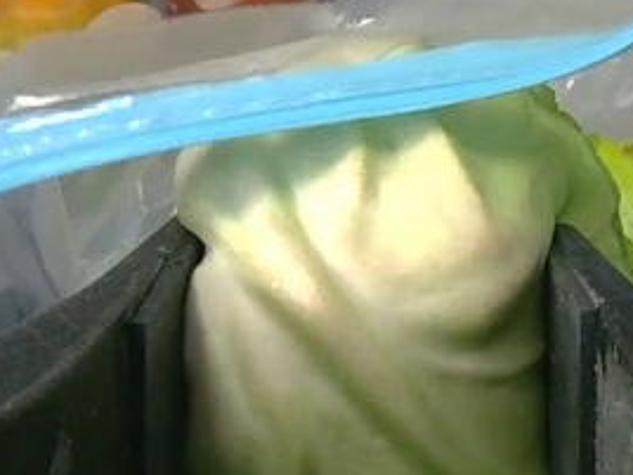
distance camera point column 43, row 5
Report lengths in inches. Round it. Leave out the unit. 12
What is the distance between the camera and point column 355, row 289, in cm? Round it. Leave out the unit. 12
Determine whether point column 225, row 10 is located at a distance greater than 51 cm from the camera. no
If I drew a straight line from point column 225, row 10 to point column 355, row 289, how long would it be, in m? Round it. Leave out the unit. 0.22
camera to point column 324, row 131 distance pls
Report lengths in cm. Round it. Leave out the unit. 12
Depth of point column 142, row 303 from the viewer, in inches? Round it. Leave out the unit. 5
